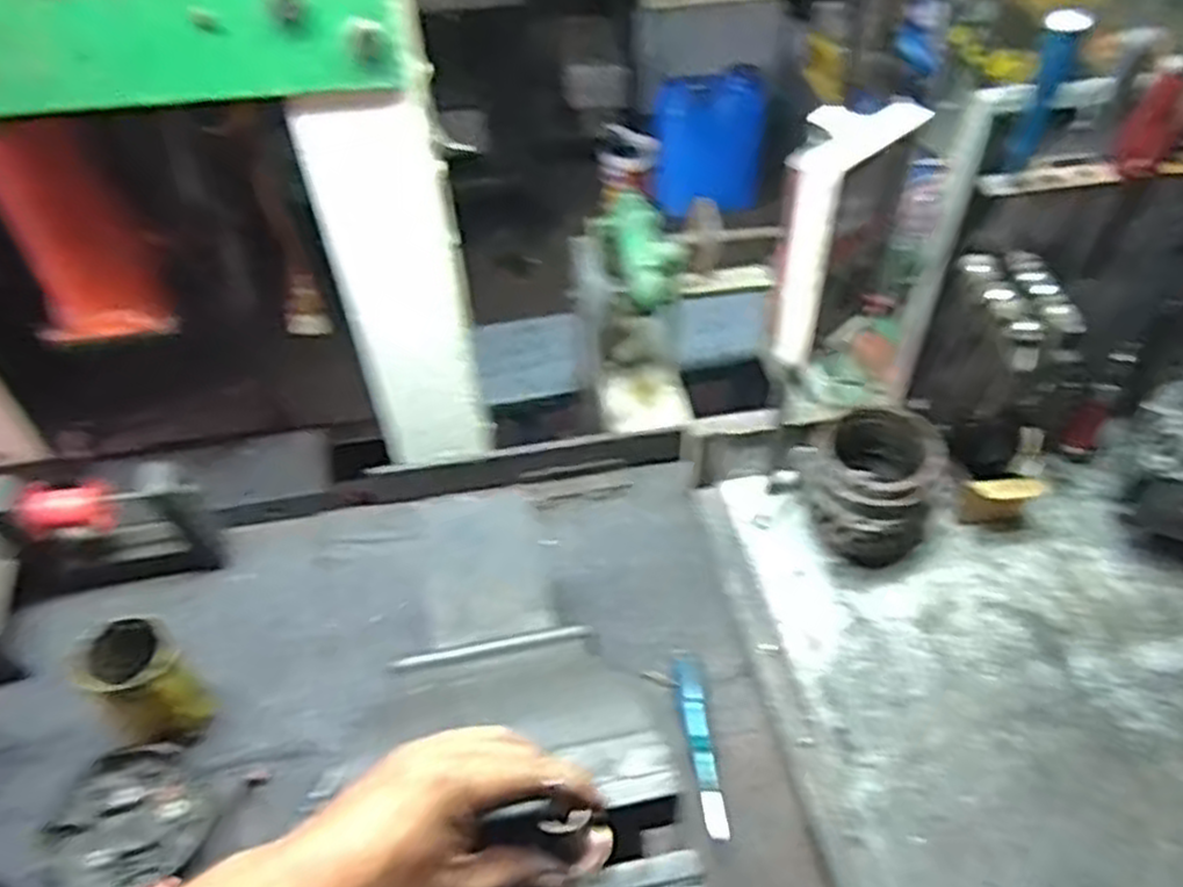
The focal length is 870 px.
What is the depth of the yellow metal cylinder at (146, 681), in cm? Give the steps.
Endpoints: (101, 627), (189, 744)
True size ≈ 12.8 cm
Apparent size = √((189 − 101)² + (744 − 627)²) = 146 px
Distance from the camera = focal length × true size ÷ apparent size = 870 × 12.8 ÷ 146 = 76.3 cm
